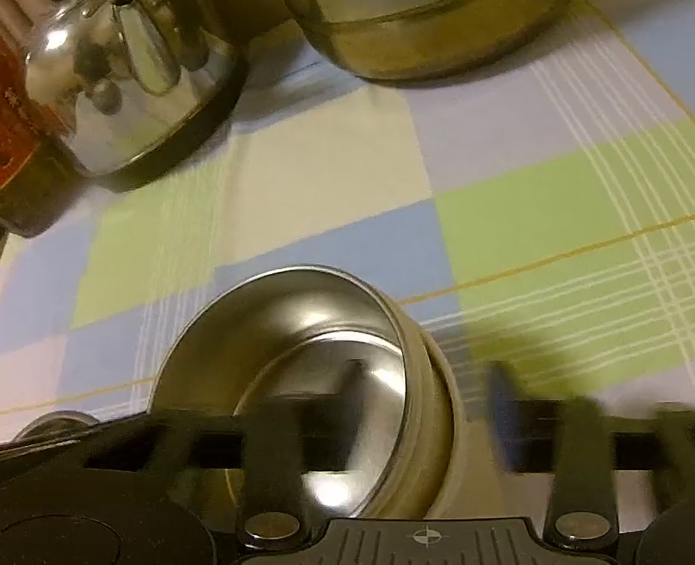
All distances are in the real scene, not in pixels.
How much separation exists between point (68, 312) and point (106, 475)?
1.470 ft

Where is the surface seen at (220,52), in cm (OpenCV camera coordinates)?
(-13.2, -22.4, 48.1)

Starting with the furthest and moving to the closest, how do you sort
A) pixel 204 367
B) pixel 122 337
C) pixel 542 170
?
pixel 122 337 > pixel 542 170 > pixel 204 367

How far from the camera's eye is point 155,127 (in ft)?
1.520

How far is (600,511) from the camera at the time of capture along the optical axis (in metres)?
0.058

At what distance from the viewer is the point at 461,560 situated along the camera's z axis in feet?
0.177

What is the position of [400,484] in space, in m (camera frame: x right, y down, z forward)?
(0.013, 0.056, 0.140)

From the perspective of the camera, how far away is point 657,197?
0.251m

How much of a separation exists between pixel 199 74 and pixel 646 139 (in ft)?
1.271

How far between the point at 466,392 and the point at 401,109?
9.08 inches

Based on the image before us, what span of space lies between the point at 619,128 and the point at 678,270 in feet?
0.357

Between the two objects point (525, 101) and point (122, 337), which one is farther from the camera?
point (122, 337)

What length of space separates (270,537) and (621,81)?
35.3 cm

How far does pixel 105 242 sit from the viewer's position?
486 millimetres

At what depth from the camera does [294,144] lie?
0.423 metres

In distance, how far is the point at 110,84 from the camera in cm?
42.7

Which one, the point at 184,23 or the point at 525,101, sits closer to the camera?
the point at 525,101

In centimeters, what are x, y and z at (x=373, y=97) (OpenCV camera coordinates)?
(1.9, -14.9, 41.0)

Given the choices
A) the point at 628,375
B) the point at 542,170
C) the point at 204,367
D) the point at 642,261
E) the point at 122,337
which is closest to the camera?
the point at 204,367

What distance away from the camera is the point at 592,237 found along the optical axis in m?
0.259

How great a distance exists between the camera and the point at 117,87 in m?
0.429

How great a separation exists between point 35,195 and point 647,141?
1.995 ft
